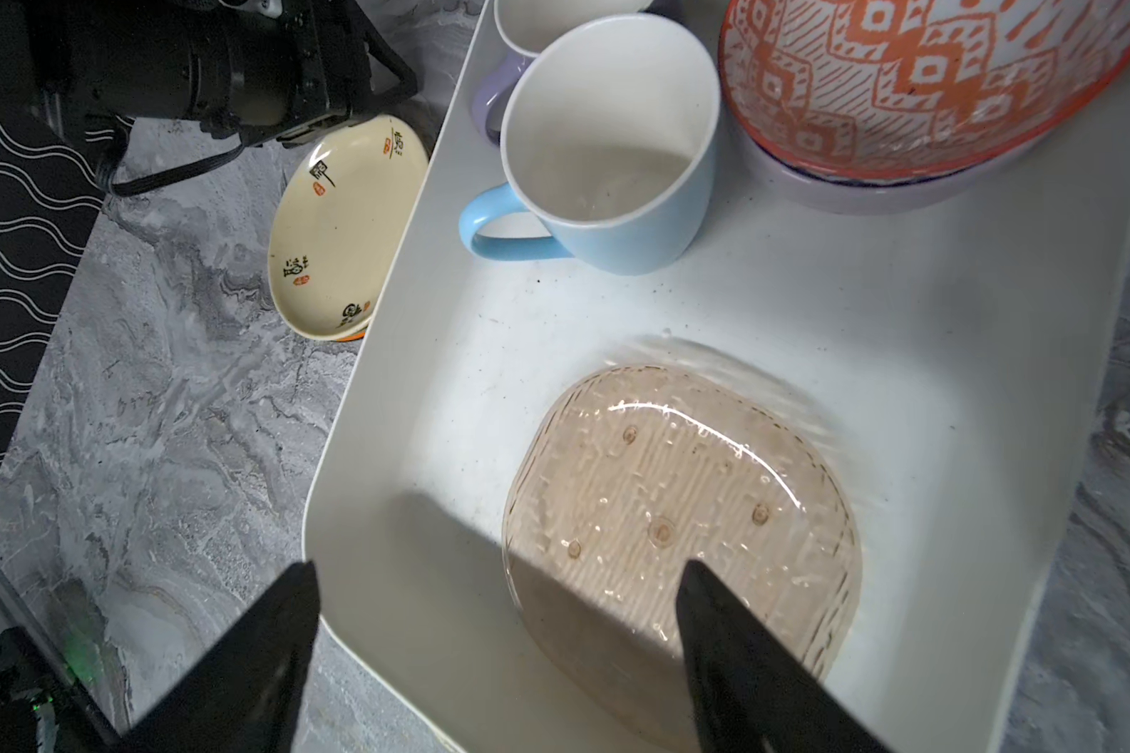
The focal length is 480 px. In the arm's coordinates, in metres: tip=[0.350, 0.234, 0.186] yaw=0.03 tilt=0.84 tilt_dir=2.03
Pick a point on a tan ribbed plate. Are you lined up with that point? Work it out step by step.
Tan ribbed plate: pixel (686, 494)
Where the gripper would land, going straight down: (631, 508)
Error right in the picture ≈ 0.027 m
Error up in the picture ≈ 0.006 m
Picture right, in the arm's axes = (cos(yaw), sin(yaw)) = (cos(0.03), sin(0.03)) = (1.000, 0.030)
Picture up, in the arm's axes = (-sin(yaw), cos(yaw)) = (-0.030, 1.000)
Move = error right * picture right + error up * picture up = 0.027 * (1.000, 0.030) + 0.006 * (-0.030, 1.000) = (0.027, 0.007) m
Target = tip + move = (0.350, 0.234) + (0.027, 0.007) = (0.377, 0.241) m
Distance to move = sqrt(0.027^2 + 0.007^2) = 0.028 m
Lined up (within 0.02 m)? 0.028 >= 0.02, so no
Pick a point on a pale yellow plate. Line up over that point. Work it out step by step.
Pale yellow plate: pixel (346, 234)
Where the gripper would land, going straight down: (631, 508)
Error right in the picture ≈ -0.192 m
Error up in the picture ≈ 0.176 m
Picture right, in the arm's axes = (cos(yaw), sin(yaw)) = (cos(0.03), sin(0.03)) = (1.000, 0.030)
Picture up, in the arm's axes = (-sin(yaw), cos(yaw)) = (-0.030, 1.000)
Move = error right * picture right + error up * picture up = -0.192 * (1.000, 0.030) + 0.176 * (-0.030, 1.000) = (-0.197, 0.170) m
Target = tip + move = (0.350, 0.234) + (-0.197, 0.170) = (0.153, 0.404) m
Distance to move = sqrt((-0.197)^2 + 0.170^2) = 0.260 m
Already lined up (within 0.02 m)? 0.260 >= 0.02, so no
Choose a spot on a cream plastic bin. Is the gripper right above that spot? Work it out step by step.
Cream plastic bin: pixel (352, 420)
Where the gripper would land, going straight down: (631, 508)
Error right in the picture ≈ -0.129 m
Error up in the picture ≈ 0.042 m
Picture right, in the arm's axes = (cos(yaw), sin(yaw)) = (cos(0.03), sin(0.03)) = (1.000, 0.030)
Picture up, in the arm's axes = (-sin(yaw), cos(yaw)) = (-0.030, 1.000)
Move = error right * picture right + error up * picture up = -0.129 * (1.000, 0.030) + 0.042 * (-0.030, 1.000) = (-0.130, 0.038) m
Target = tip + move = (0.350, 0.234) + (-0.130, 0.038) = (0.220, 0.272) m
Distance to move = sqrt((-0.130)^2 + 0.038^2) = 0.135 m
Lined up (within 0.02 m)? 0.135 >= 0.02, so no
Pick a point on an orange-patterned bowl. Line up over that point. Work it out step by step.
Orange-patterned bowl: pixel (930, 35)
Where the gripper would land, going straight down: (631, 508)
Error right in the picture ≈ 0.142 m
Error up in the picture ≈ 0.178 m
Picture right, in the arm's axes = (cos(yaw), sin(yaw)) = (cos(0.03), sin(0.03)) = (1.000, 0.030)
Picture up, in the arm's axes = (-sin(yaw), cos(yaw)) = (-0.030, 1.000)
Move = error right * picture right + error up * picture up = 0.142 * (1.000, 0.030) + 0.178 * (-0.030, 1.000) = (0.137, 0.182) m
Target = tip + move = (0.350, 0.234) + (0.137, 0.182) = (0.487, 0.416) m
Distance to move = sqrt(0.137^2 + 0.182^2) = 0.228 m
Already lined up (within 0.02 m)? 0.228 >= 0.02, so no
